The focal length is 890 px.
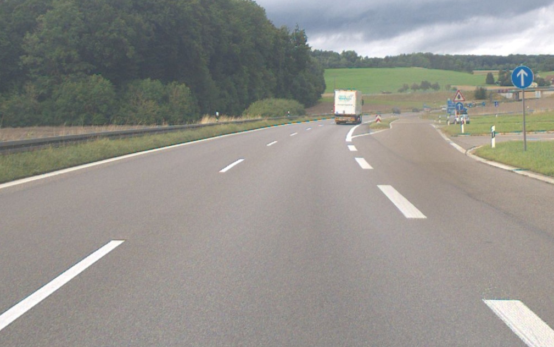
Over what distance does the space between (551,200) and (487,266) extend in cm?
726

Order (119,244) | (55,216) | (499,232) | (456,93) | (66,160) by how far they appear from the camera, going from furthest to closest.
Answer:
(456,93) > (66,160) > (55,216) > (499,232) > (119,244)

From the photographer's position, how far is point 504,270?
28.2ft

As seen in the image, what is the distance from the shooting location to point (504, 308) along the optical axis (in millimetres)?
7040

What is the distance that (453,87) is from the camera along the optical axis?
75.7m

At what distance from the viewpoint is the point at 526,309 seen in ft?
22.8

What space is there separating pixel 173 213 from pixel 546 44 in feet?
65.1

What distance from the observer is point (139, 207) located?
14.1 m

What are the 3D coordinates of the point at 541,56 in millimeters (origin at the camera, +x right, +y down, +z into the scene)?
(8766, -3665, 28826)

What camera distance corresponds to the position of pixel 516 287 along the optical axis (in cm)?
777

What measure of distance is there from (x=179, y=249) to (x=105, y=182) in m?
9.14

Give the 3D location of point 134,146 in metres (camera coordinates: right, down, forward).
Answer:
(-5.09, -0.93, 32.07)

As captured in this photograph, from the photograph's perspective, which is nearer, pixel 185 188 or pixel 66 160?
pixel 185 188

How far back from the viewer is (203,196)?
1610cm

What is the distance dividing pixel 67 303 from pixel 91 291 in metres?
0.50

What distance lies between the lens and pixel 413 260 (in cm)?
933

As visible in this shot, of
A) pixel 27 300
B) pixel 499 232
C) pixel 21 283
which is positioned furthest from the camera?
pixel 499 232

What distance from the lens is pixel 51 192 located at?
54.4 ft

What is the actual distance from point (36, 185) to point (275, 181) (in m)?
4.92

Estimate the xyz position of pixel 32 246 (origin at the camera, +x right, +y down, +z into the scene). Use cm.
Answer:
(-268, 76, 998)

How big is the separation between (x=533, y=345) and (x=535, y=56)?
81.1 feet

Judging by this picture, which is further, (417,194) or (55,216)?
(417,194)

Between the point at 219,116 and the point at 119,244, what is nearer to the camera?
the point at 119,244
